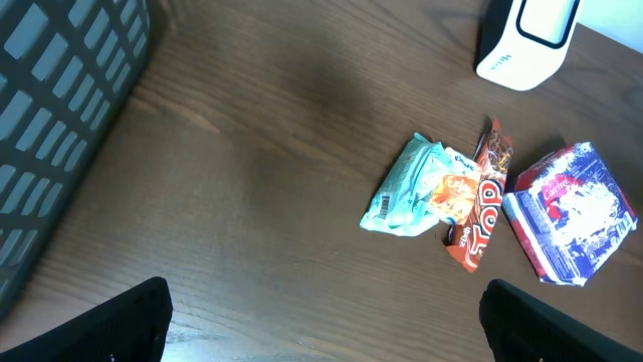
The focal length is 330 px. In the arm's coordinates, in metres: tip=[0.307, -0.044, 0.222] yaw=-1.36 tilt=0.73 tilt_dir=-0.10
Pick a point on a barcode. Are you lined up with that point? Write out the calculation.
Barcode: pixel (383, 214)
Where the gripper would land if lowered vertically: (257, 269)
Gap right in the image ≈ 0.118 m
Gap up in the image ≈ 0.055 m
Image right, in the arm's axes = (cos(yaw), sin(yaw)) = (cos(-1.36), sin(-1.36)) = (0.209, -0.978)
Image up, in the arm's axes = (-sin(yaw), cos(yaw)) = (0.978, 0.209)
Move = gap right × image right + gap up × image up = 0.118 × (0.209, -0.978) + 0.055 × (0.978, 0.209) = (0.078, -0.104) m
Goal = tip + move = (0.307, -0.044) + (0.078, -0.104) = (0.385, -0.148) m
Length of the move = √(0.078² + (-0.104)²) = 0.130 m
Lined up (within 0.02 m)? 0.130 ≥ 0.02, so no
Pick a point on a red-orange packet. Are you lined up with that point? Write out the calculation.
Red-orange packet: pixel (469, 235)
Where the gripper would land if lowered vertically: (257, 269)
Gap right in the image ≈ 0.221 m
Gap up in the image ≈ 0.037 m
Image right, in the arm's axes = (cos(yaw), sin(yaw)) = (cos(-1.36), sin(-1.36)) = (0.209, -0.978)
Image up, in the arm's axes = (-sin(yaw), cos(yaw)) = (0.978, 0.209)
Move = gap right × image right + gap up × image up = 0.221 × (0.209, -0.978) + 0.037 × (0.978, 0.209) = (0.082, -0.208) m
Goal = tip + move = (0.307, -0.044) + (0.082, -0.208) = (0.389, -0.252) m
Length of the move = √(0.082² + (-0.208)²) = 0.224 m
Lined up (within 0.02 m)? 0.224 ≥ 0.02, so no
